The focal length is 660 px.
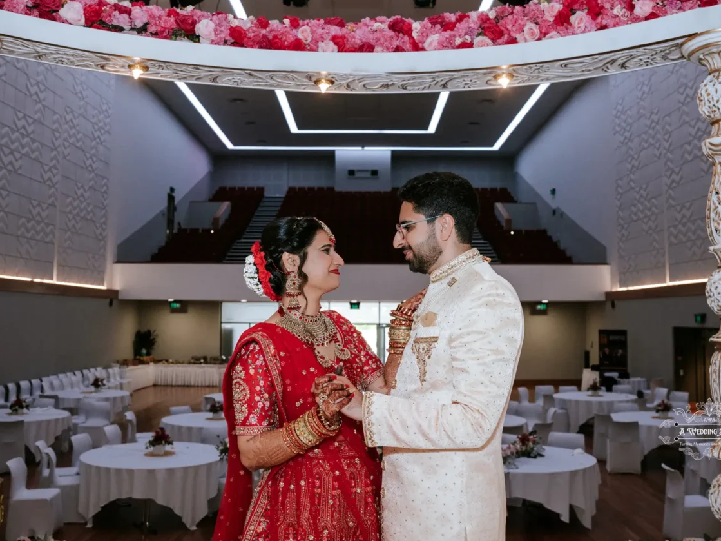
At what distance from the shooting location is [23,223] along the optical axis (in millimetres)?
11851

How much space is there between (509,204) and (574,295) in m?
6.01

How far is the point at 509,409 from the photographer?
9643 mm

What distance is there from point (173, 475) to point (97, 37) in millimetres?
3825

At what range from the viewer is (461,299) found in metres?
2.06

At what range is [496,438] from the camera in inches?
85.3

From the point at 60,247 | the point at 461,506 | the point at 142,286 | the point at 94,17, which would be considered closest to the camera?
the point at 461,506

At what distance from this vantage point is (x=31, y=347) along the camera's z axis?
11.8 metres

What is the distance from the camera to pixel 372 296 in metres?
16.0

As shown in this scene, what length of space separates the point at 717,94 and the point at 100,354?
45.9ft

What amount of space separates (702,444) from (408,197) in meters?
5.75

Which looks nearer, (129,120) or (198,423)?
(198,423)

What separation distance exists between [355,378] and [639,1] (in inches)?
104

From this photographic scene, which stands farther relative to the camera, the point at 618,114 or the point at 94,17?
the point at 618,114

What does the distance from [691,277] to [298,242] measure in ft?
36.5

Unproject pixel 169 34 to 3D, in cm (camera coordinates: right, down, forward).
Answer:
(-115, -142, 392)

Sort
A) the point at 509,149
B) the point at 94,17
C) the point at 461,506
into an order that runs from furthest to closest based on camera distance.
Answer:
the point at 509,149 → the point at 94,17 → the point at 461,506

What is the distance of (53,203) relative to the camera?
12906mm

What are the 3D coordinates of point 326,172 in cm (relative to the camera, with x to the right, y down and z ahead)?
(-132, -387, 2597)

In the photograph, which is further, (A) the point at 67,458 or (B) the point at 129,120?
(B) the point at 129,120

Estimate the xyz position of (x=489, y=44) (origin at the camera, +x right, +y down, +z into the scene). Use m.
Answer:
(0.78, -1.36, 3.93)

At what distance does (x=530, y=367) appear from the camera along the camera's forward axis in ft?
60.8

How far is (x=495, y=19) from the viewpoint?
398 centimetres
